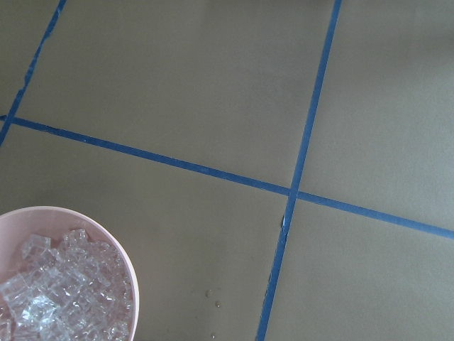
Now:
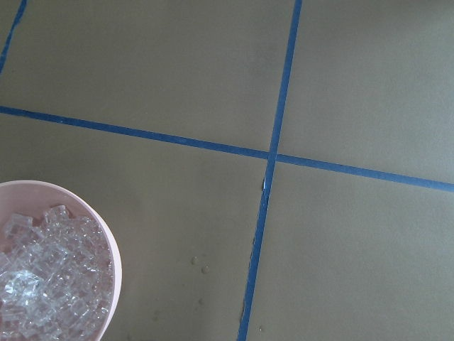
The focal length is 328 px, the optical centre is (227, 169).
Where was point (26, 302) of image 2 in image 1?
[40, 328]
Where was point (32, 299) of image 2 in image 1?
[47, 325]
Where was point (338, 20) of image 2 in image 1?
[366, 60]
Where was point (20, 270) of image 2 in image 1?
[37, 295]
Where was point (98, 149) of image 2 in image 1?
[120, 172]
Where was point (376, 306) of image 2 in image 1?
out of view
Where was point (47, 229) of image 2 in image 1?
[66, 253]
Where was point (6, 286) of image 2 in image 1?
[24, 312]
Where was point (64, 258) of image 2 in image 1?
[81, 284]
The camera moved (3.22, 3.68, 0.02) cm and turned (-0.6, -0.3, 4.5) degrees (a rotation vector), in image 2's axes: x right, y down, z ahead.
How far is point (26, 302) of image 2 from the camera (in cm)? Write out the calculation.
Match in image 1: (40, 328)
Lens distortion: small
With the camera's turn undone = (40, 328) rotated by (0.6, 0.3, -4.5) degrees = (56, 337)
Shift in y = 337 - 302 = 35 px
Pixels from centre = 337 - 169 = 168 px
Depth = (focal length * move down - pixels from centre * move ahead) / shift = (328 * 3.68 - 168 * 0.02) / 35 = (1207.04 - 3.36) / 35 = 1203.68 / 35 = 34.4 cm
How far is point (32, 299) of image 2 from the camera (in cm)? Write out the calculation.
Match in image 1: (47, 325)
Lens distortion: small
With the camera's turn undone = (47, 325) rotated by (0.6, 0.3, -4.5) degrees = (63, 334)
Shift in y = 334 - 299 = 35 px
Pixels from centre = 334 - 169 = 165 px
Depth = (focal length * move down - pixels from centre * move ahead) / shift = (328 * 3.68 - 165 * 0.02) / 35 = (1207.04 - 3.3) / 35 = 1203.74 / 35 = 34.4 cm
